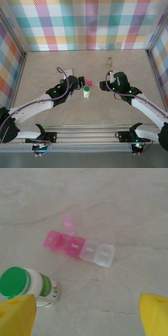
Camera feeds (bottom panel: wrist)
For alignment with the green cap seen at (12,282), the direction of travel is left.
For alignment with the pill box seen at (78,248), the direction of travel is left.
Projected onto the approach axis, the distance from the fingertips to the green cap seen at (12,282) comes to 8.2 cm.
